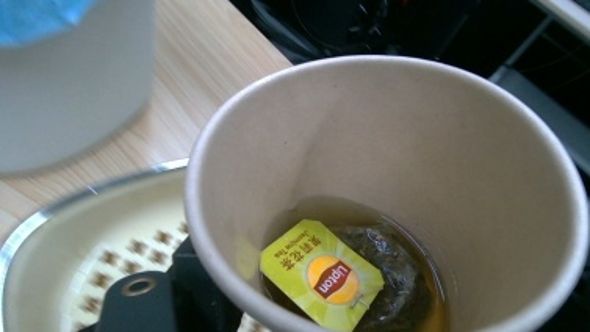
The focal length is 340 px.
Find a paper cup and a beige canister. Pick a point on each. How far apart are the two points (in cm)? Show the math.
Paper cup: pixel (392, 205), depth ≈ 13.0 cm
Beige canister: pixel (69, 259), depth ≈ 14.5 cm
Offset across the image ≈ 13.8 cm
Depth offset = 14.5 − 13.0 = 1.5 cm
Distance = √(offset across the image² + depth offset²) = √(13.8² + 1.5²) = 13.9 cm
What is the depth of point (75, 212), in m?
0.143
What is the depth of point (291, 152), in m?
0.099
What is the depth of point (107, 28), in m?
0.236
